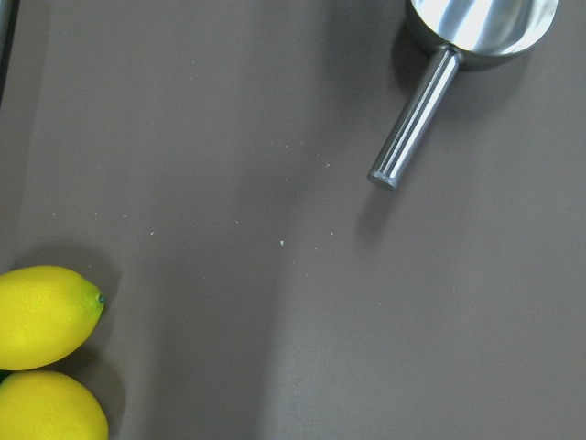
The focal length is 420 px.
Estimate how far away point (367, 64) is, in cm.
31.1
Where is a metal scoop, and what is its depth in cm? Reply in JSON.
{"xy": [471, 34], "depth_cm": 27.6}
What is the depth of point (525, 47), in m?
0.259
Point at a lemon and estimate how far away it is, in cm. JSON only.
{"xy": [51, 307], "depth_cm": 27.1}
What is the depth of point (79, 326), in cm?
27.9
